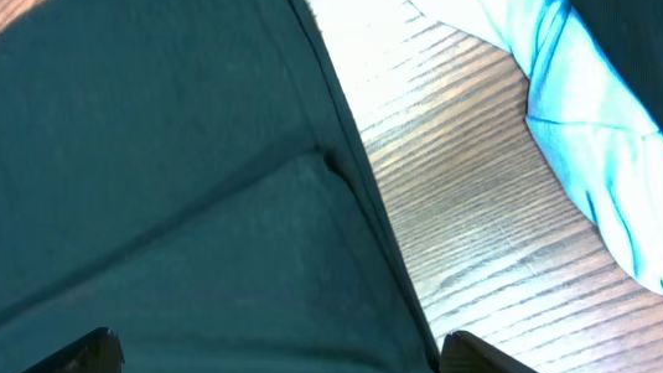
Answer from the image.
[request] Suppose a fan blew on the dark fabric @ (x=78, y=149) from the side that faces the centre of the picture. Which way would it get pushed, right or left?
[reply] Left.
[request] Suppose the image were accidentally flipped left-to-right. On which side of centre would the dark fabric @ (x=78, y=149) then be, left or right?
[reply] Right.
